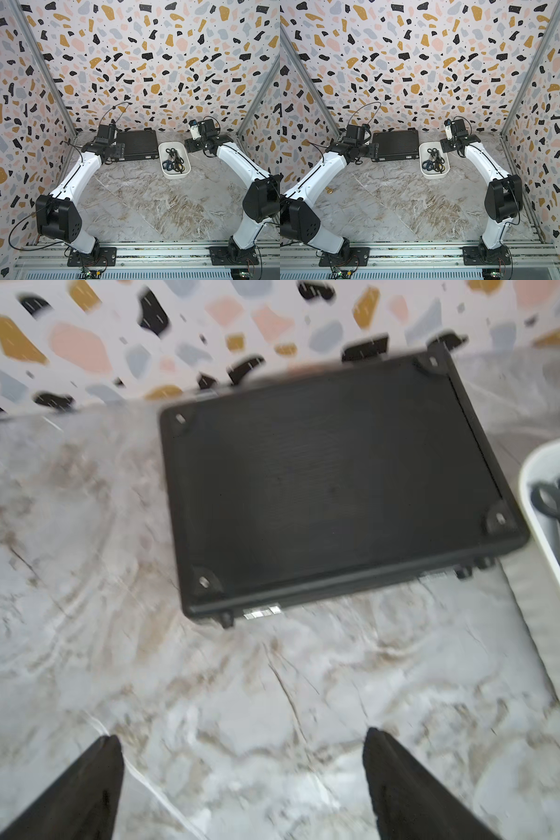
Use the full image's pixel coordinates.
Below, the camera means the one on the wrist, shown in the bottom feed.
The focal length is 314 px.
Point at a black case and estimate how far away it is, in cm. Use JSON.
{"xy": [334, 493], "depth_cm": 27.2}
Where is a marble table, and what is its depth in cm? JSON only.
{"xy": [92, 658], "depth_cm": 31.0}
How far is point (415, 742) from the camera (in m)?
0.272
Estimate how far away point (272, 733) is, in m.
0.281
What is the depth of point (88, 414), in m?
0.391
